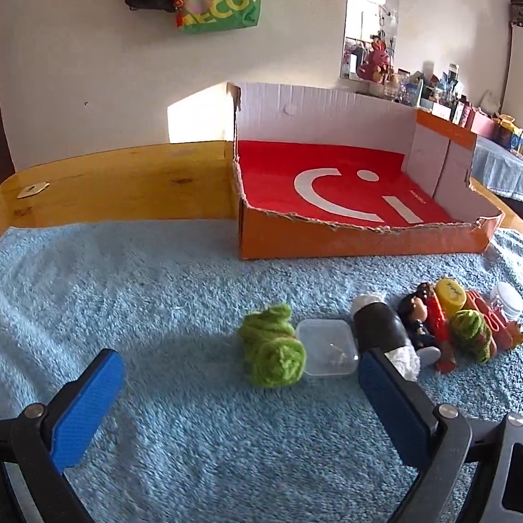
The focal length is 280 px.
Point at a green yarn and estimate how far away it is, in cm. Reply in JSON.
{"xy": [274, 352], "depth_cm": 12.7}
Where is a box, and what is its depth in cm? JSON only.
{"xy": [333, 171], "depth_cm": 34.8}
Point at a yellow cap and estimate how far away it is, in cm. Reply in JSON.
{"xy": [451, 294], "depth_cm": 17.3}
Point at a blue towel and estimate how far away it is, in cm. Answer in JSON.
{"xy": [197, 459], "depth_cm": 11.2}
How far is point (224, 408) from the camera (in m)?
0.132
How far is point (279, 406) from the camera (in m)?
0.133
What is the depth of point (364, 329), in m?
0.154
